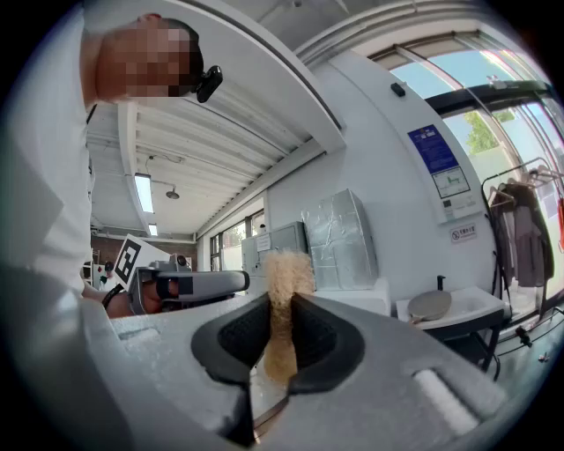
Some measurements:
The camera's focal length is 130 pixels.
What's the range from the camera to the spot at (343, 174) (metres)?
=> 1.305 metres
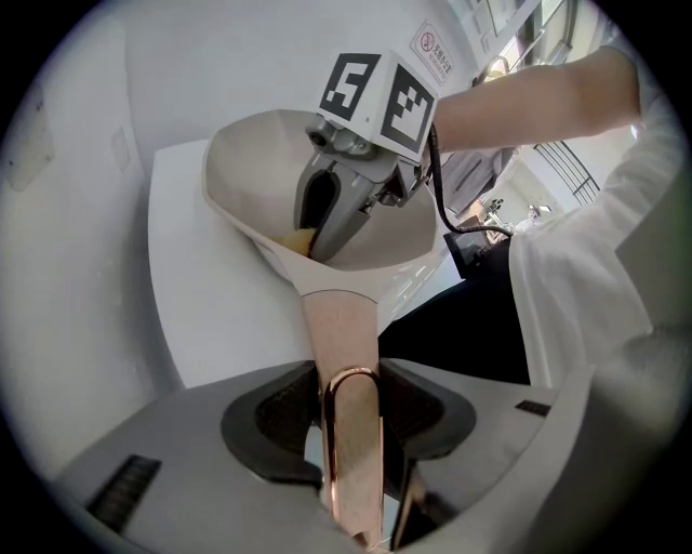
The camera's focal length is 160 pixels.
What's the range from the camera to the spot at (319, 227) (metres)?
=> 0.146 metres
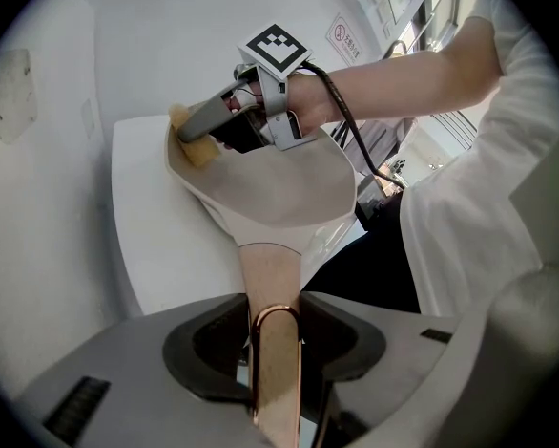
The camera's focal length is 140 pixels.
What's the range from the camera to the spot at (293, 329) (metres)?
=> 0.081 metres
